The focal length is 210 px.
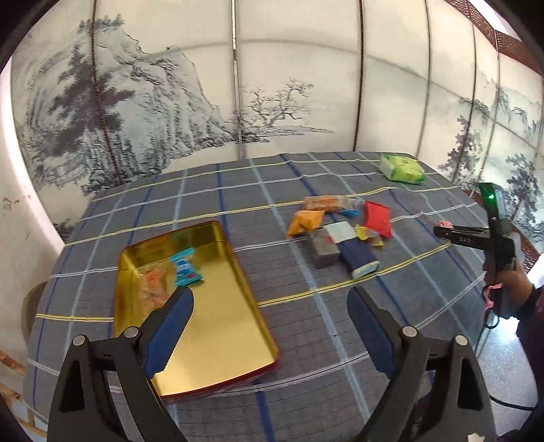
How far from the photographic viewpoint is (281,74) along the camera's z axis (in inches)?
23.31

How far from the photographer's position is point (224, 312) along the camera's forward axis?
258 mm

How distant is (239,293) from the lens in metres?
0.28

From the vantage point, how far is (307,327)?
0.783 ft

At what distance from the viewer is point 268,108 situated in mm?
671

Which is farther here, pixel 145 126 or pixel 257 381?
pixel 145 126

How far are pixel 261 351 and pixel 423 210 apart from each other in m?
0.49

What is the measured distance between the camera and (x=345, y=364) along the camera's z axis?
196 mm

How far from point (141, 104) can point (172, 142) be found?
7.56 inches

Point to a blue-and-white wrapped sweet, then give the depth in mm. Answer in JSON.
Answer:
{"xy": [185, 267], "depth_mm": 283}

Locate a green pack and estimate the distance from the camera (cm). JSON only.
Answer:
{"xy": [403, 168], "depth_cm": 51.2}

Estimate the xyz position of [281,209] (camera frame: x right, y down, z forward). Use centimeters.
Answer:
(2.2, -4.4, 42.9)

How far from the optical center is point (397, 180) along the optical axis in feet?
1.74

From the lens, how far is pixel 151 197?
0.49 metres

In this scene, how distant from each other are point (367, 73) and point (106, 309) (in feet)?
3.55

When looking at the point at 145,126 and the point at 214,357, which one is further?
the point at 145,126

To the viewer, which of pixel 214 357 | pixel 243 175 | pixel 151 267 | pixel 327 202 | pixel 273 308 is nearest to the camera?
pixel 214 357

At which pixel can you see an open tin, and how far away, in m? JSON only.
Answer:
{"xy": [218, 323], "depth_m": 0.245}

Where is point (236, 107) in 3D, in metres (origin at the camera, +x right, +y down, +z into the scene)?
(-0.122, -0.439, 0.645)

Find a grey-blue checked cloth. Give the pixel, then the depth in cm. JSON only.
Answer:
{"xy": [238, 190], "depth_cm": 49.5}

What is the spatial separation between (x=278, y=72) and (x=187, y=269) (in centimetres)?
70.4
